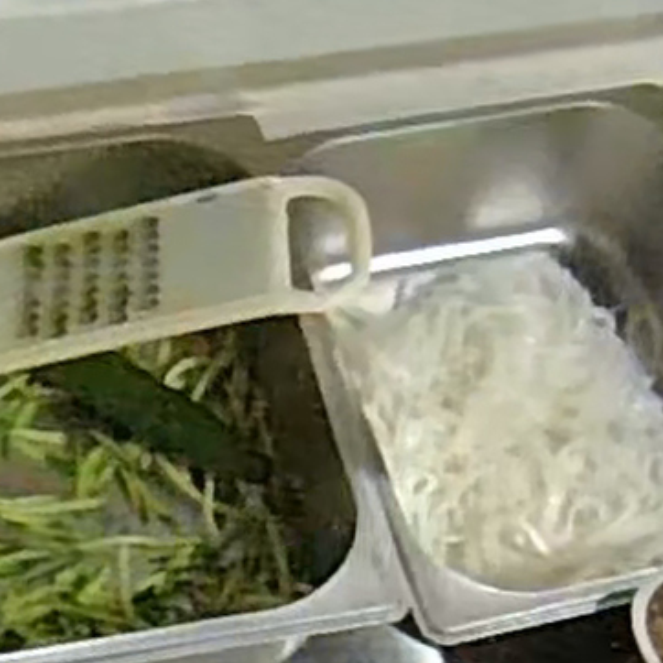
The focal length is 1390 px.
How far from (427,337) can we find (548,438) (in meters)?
0.086

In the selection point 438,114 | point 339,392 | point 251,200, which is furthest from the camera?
point 438,114

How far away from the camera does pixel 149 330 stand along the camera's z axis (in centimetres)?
71.9

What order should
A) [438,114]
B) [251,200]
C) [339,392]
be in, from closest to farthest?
[339,392] < [251,200] < [438,114]

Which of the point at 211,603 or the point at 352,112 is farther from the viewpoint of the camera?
the point at 352,112

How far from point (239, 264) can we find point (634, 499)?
0.238m

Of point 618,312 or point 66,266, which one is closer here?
point 66,266

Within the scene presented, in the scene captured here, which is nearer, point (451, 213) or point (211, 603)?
point (211, 603)

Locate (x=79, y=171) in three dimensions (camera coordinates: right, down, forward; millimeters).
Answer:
(-157, -99, 875)

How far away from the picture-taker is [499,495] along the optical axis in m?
0.725

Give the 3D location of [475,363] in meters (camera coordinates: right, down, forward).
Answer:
(0.078, 0.018, 0.771)

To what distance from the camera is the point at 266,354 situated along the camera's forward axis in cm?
79.3

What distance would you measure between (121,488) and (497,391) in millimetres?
210

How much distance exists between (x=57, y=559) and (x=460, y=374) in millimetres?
239

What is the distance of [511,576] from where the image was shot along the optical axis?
0.708 m

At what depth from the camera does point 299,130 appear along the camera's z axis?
0.810 m

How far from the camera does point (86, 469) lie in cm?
74.9

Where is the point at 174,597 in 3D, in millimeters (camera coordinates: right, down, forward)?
(-79, 134, 692)

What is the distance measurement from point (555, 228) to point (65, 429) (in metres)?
0.336

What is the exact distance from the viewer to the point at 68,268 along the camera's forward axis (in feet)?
2.480

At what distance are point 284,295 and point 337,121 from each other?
0.479ft

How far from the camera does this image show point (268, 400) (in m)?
0.781

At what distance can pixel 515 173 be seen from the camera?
895mm
